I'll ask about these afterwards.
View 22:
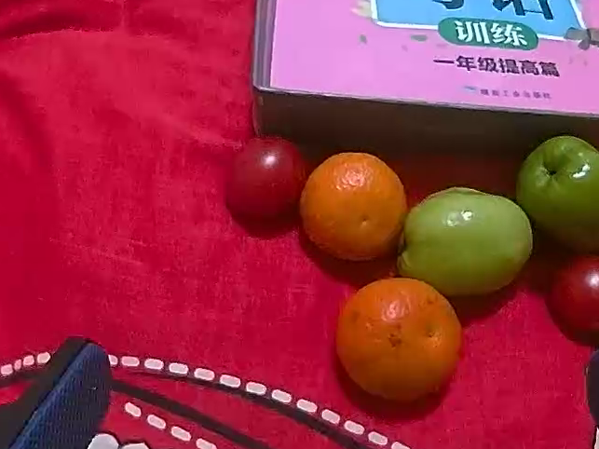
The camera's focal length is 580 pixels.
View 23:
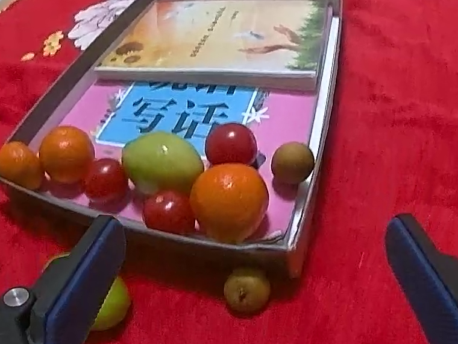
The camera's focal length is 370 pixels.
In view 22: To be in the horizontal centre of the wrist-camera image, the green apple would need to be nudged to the left.
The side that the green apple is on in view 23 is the left.
